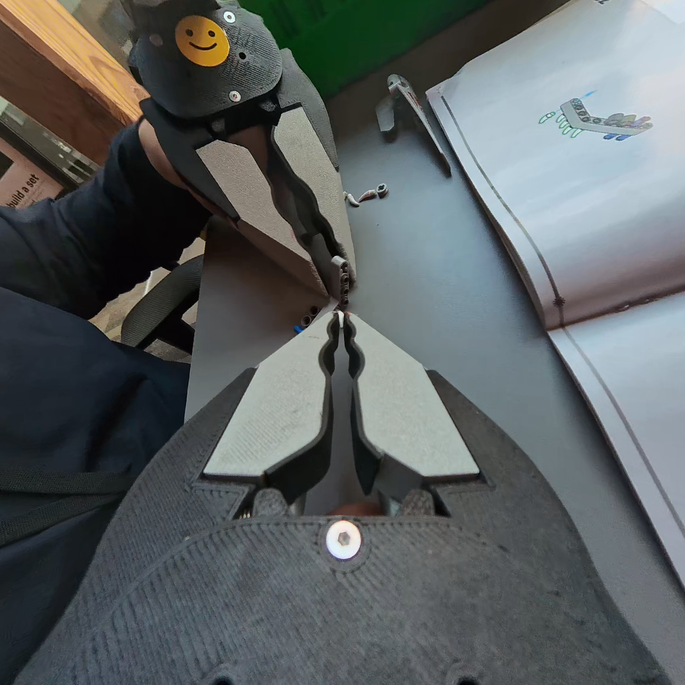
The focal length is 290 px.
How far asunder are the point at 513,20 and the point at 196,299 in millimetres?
455

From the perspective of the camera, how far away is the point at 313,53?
0.235m

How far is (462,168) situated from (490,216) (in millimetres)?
49

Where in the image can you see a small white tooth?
(339,319)

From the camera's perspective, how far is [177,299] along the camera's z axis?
1.477ft

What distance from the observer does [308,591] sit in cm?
4.4

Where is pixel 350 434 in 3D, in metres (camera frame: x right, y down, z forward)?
(0.004, 0.049, 0.153)

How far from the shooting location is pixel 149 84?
0.142m

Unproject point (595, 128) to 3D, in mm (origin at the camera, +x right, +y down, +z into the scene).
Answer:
(118, -99, 134)

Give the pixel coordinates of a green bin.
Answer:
[370,37]

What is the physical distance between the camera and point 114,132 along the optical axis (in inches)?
27.62

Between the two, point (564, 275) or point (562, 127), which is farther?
point (562, 127)

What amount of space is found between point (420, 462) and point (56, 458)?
30.1 cm

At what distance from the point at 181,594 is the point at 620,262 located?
157 mm

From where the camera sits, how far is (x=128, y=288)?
0.379m

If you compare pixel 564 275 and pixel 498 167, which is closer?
pixel 564 275

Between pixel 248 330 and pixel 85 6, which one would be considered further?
pixel 85 6

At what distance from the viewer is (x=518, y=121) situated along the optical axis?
157 millimetres

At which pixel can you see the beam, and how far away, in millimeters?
[343, 274], 169 millimeters

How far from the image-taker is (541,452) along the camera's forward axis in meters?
0.112
